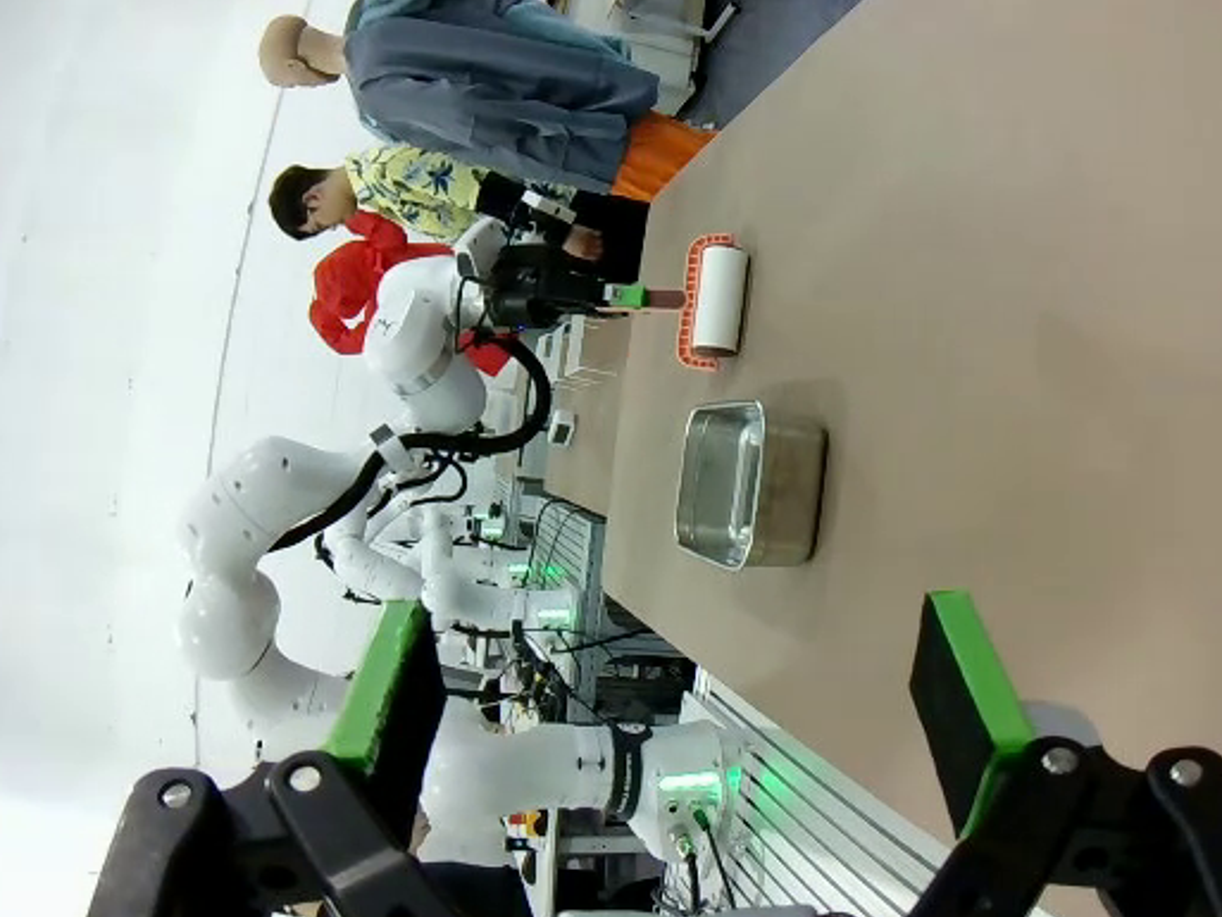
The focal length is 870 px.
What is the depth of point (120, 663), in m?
3.774
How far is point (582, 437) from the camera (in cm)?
235.3
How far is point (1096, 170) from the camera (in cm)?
39.3
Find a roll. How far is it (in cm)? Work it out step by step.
Position in the image: (722, 267)
Opposite edges: (713, 355), (727, 246)
Apparent size = sqrt((727 - 713)^2 + (355 - 246)^2) = 110 px
Physical size ≈ 10.6 cm
Distance = focal length * physical size / apparent size = 870 * 10.6 / 110 = 83.8 cm
